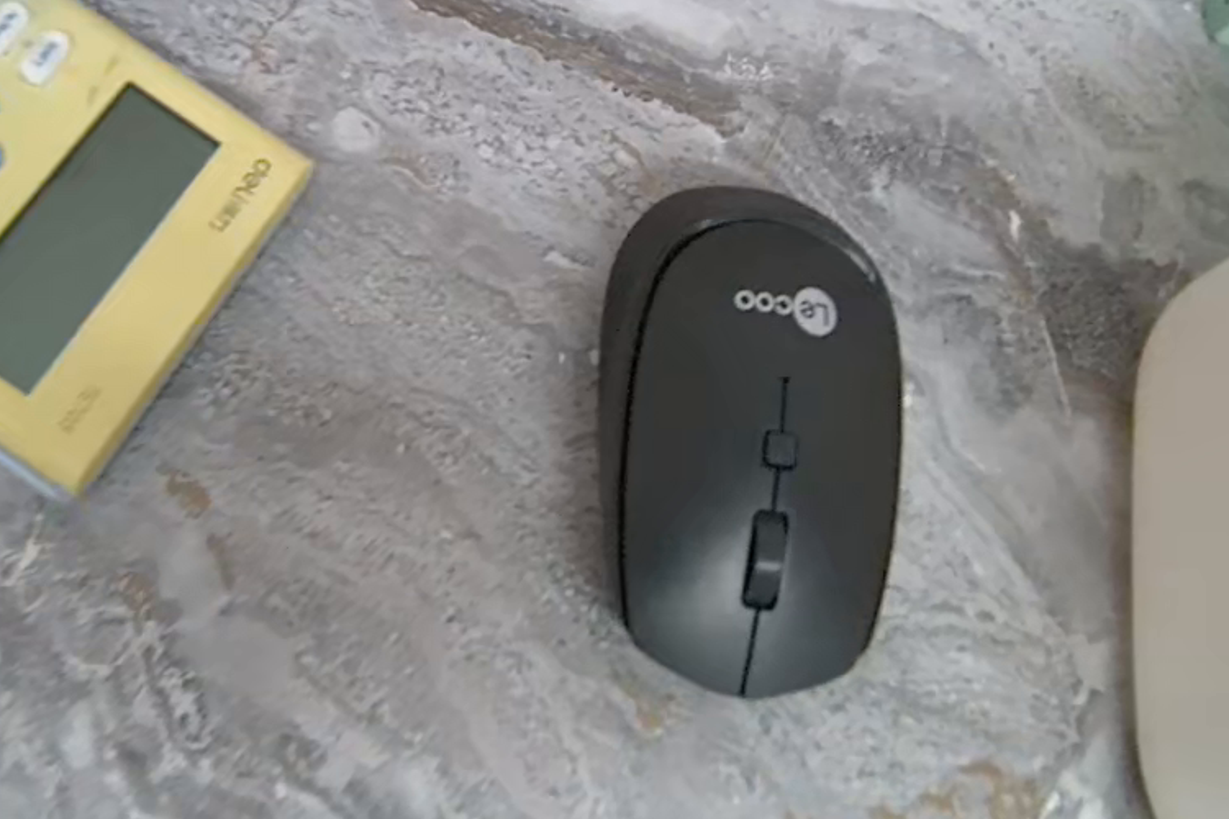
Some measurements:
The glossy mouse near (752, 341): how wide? Looks like 57 millimetres.
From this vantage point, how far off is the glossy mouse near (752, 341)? It's about 209 millimetres away.
